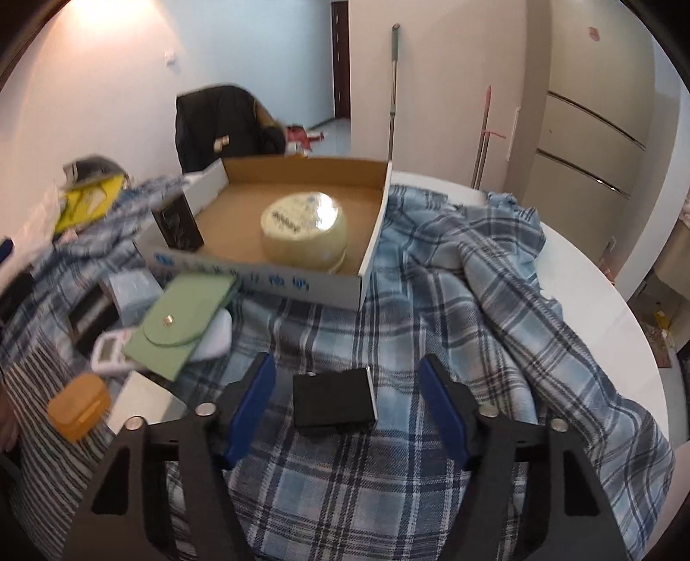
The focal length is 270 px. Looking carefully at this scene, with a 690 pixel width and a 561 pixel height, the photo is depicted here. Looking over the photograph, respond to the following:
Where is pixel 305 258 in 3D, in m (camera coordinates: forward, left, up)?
(0.185, 0.027, 0.021)

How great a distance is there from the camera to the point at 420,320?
0.17 m

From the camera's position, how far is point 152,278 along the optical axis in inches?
8.05

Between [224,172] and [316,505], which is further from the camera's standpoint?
[224,172]

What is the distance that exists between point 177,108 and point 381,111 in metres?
1.15

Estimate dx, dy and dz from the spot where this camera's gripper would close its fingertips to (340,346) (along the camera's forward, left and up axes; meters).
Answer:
(0.046, 0.003, -0.002)

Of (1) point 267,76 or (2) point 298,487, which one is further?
(1) point 267,76

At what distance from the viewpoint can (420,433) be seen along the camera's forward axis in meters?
0.13

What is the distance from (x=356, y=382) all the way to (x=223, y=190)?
332mm

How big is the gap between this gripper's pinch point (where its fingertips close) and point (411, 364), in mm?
55

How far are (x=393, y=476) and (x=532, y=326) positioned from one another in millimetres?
132

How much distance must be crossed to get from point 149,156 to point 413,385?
2061 millimetres

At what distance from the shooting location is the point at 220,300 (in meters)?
0.17

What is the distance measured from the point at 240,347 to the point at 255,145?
4.481ft

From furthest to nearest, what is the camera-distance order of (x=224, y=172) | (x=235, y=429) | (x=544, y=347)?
(x=224, y=172) > (x=544, y=347) > (x=235, y=429)

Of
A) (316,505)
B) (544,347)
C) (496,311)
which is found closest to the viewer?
(316,505)

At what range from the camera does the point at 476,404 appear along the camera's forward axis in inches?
2.94

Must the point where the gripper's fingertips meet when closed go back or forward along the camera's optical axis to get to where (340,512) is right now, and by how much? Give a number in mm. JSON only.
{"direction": "back", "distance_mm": 25}

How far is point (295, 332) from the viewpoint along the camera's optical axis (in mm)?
175

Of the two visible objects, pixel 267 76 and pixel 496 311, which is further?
pixel 267 76

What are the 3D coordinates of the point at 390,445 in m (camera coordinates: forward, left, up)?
(0.128, -0.026, -0.087)

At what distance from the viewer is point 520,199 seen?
35.44 inches

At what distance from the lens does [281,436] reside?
13.5 cm

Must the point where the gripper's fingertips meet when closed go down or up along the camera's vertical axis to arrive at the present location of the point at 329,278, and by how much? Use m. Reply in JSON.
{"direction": "up", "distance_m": 0.043}

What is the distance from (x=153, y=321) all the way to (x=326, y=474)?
160mm

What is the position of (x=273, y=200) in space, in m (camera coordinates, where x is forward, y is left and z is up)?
(0.305, 0.087, 0.108)

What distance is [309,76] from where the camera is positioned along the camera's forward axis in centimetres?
267.5
